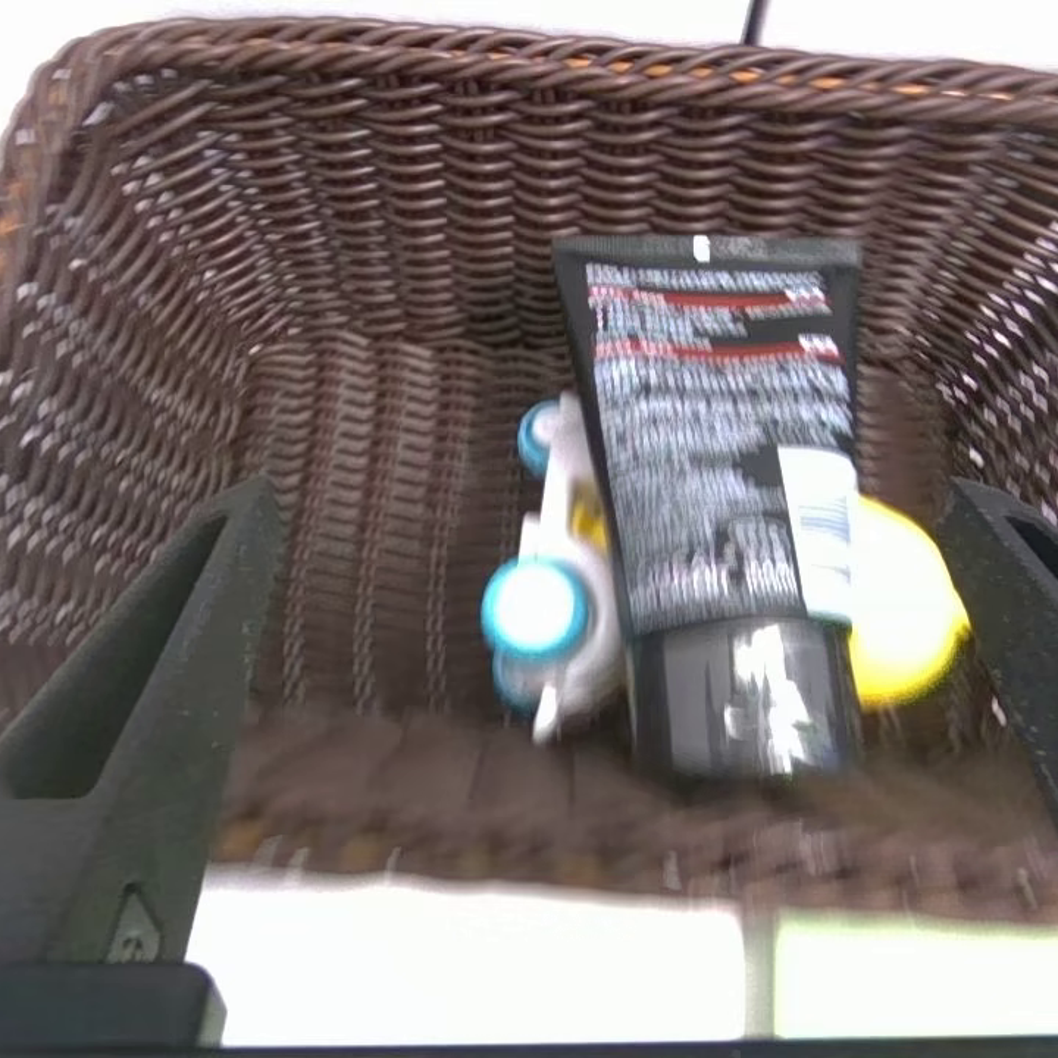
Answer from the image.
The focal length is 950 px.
Question: how far away is the black tube from the camera in this shot
Answer: 20.5cm

Question: Hey, how wide's the black tube?
Answer: 5.5cm

Question: Along the viewing direction, how far away is the duck toy?
Answer: 22.1cm

